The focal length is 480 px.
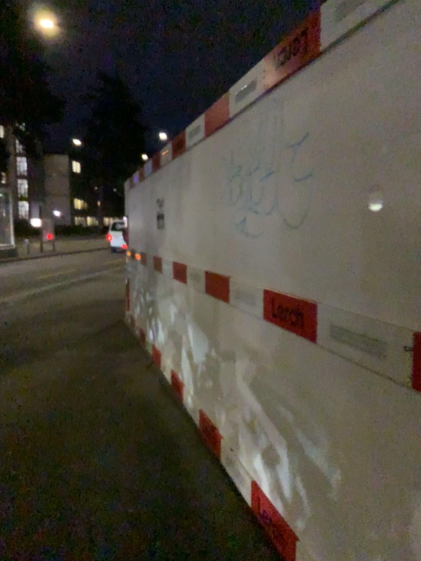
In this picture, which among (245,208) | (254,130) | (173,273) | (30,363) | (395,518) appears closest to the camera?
(395,518)

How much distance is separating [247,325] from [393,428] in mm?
1191

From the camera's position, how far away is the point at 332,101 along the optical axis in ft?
5.19

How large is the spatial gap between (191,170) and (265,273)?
1.54 meters

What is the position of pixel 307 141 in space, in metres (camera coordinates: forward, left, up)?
(1.76, -0.36, 0.51)

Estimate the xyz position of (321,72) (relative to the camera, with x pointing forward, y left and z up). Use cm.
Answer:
(165, -38, 72)

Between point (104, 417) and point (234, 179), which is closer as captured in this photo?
point (234, 179)

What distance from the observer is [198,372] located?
348cm

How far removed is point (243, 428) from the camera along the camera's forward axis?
101 inches

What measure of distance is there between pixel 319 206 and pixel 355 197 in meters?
0.24

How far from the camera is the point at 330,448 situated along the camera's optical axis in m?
1.68

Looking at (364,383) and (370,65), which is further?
(364,383)

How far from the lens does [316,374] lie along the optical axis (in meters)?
1.77

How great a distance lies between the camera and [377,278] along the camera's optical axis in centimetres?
138

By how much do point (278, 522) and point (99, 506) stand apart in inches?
36.3

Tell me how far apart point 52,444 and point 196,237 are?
1.67 meters

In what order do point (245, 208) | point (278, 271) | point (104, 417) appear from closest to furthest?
1. point (278, 271)
2. point (245, 208)
3. point (104, 417)

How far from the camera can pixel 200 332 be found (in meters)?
3.39

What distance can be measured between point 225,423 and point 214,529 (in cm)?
70

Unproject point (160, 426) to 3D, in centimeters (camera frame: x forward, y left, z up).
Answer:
(339, 35, -102)

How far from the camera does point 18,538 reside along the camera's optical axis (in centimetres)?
220

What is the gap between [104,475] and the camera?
2733mm

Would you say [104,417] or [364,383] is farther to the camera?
[104,417]
